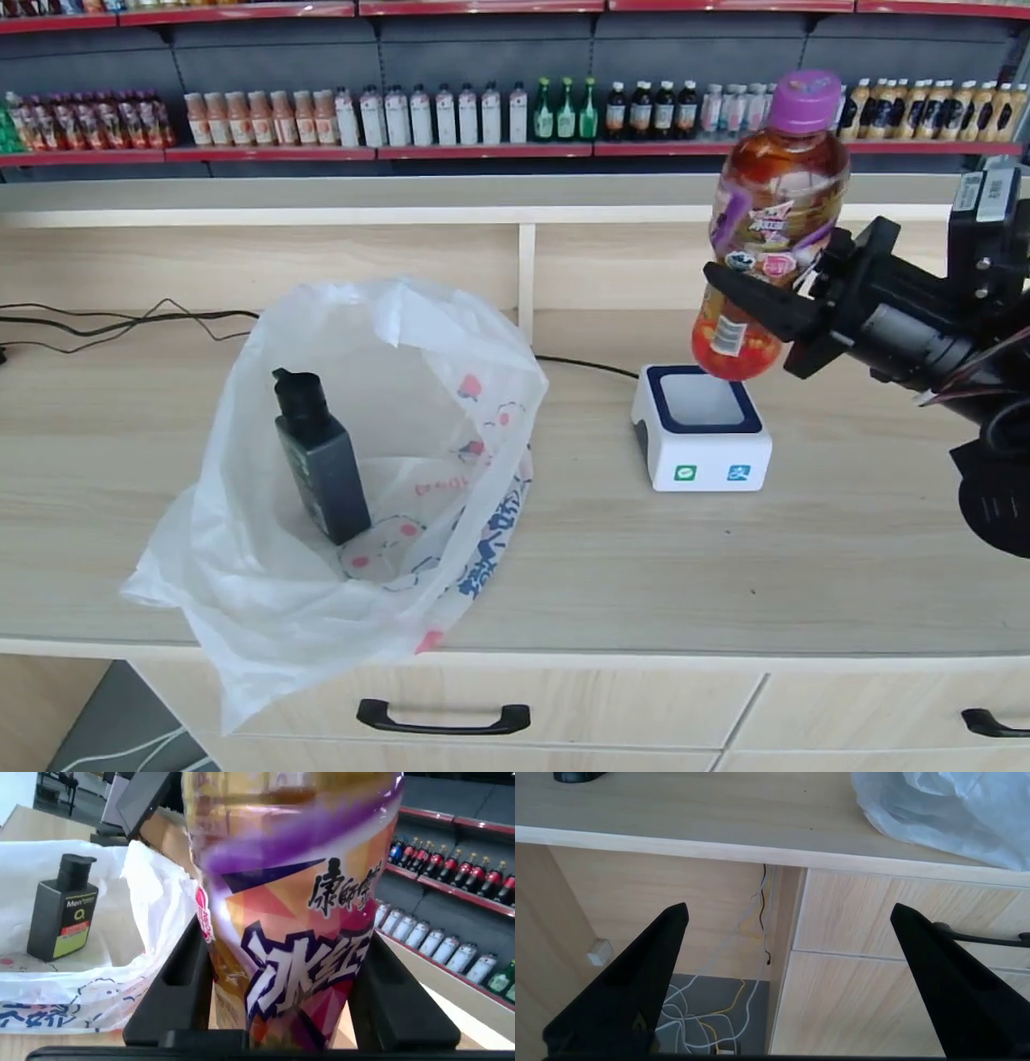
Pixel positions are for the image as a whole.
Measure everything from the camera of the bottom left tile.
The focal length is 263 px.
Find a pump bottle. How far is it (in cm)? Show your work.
Location: (61, 908)
Opposite edges: (53, 959), (74, 855)
Size in the image = √((74 − 53)² + (959 − 855)²) = 106 px
Physical size ≈ 13.4 cm
Depth = focal length × physical size / size in the image = 263 × 13.4 / 106 = 33.2 cm
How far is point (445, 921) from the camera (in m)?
1.570
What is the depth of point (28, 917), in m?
0.328
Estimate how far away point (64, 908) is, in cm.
30.6
